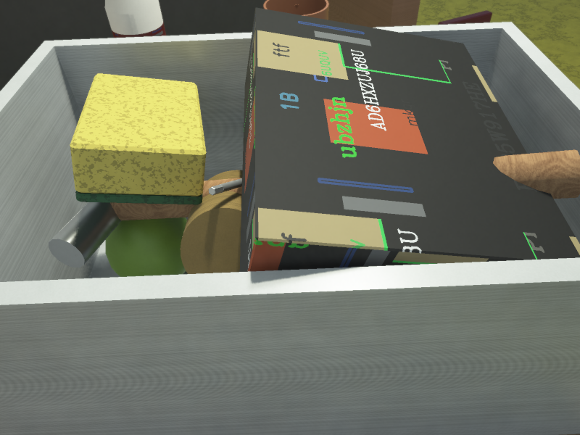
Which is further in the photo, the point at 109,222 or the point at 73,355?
the point at 109,222

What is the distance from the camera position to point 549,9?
3.053 metres

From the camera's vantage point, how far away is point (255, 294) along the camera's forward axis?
0.177m

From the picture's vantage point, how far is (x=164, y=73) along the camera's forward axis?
373mm

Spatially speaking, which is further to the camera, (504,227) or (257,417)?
(257,417)

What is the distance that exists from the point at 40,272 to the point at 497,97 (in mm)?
380

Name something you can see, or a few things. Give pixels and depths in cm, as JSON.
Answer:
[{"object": "sponge", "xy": [139, 142], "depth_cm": 26.0}]

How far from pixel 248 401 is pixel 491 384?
13.2 centimetres

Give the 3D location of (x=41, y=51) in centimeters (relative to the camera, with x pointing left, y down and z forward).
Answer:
(19.3, -12.9, 34.7)

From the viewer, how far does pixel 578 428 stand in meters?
0.289

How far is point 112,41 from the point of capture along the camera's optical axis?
357 mm

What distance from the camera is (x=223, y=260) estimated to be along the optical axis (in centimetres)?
26.8

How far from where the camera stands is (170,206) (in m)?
0.311

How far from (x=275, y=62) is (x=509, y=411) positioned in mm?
249

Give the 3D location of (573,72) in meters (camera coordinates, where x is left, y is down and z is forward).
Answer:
(-1.525, -0.783, 2.405)

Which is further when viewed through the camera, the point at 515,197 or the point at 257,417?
the point at 257,417

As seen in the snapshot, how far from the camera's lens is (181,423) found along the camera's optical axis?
0.866 feet

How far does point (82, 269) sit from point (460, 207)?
1.044ft
